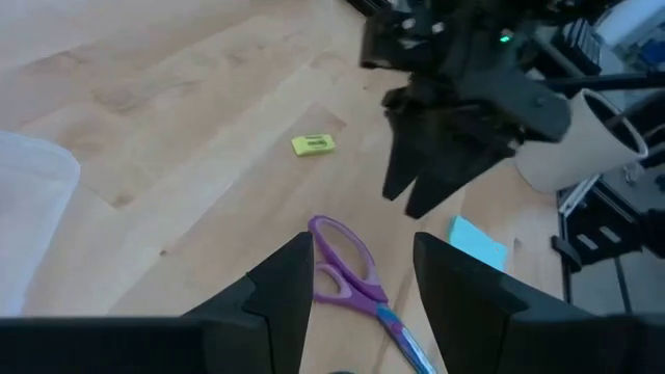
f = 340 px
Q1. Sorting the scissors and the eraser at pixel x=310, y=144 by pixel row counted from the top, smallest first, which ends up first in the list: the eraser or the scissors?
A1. the eraser

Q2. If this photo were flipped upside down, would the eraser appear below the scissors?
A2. yes

